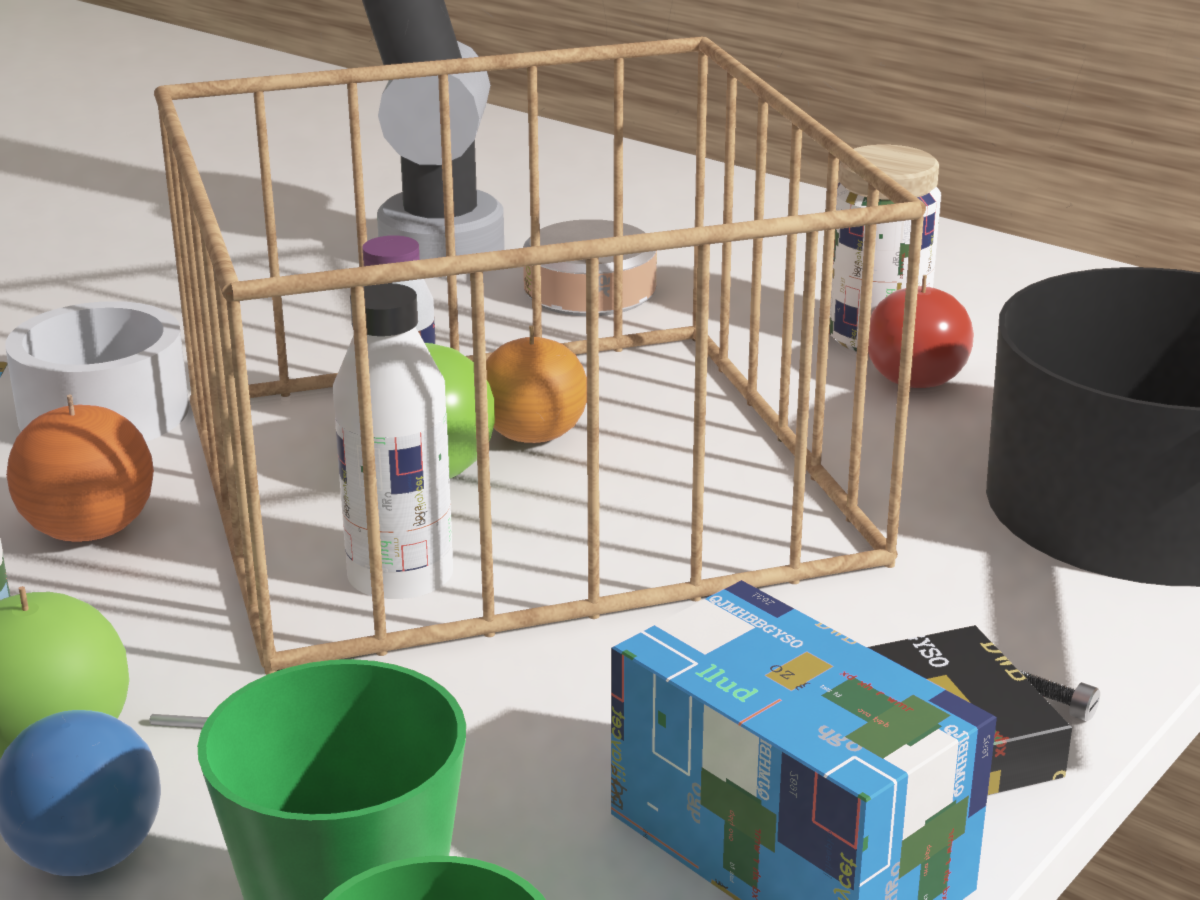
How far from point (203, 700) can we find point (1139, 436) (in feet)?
1.44

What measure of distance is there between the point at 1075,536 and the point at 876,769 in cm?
30.4

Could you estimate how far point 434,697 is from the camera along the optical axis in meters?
0.68

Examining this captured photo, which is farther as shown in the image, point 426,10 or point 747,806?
point 426,10

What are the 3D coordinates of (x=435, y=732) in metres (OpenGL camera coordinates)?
(-0.059, -0.101, -0.679)

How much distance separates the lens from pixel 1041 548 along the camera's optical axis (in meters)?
0.93

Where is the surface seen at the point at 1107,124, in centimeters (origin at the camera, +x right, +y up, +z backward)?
(32.9, 21.1, -123.1)

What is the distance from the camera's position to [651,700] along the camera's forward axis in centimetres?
70.8

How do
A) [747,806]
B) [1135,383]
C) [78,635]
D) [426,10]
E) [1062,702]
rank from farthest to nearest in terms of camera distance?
[426,10] > [1135,383] > [1062,702] > [78,635] > [747,806]

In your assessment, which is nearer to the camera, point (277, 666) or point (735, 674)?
point (735, 674)

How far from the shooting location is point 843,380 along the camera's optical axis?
1104 millimetres

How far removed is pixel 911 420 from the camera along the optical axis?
3.472ft

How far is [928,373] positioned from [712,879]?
432mm

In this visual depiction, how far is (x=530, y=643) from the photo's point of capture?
863mm

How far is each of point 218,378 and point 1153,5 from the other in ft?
2.14

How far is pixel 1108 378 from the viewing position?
3.386ft

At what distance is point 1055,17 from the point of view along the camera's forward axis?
122.6 centimetres
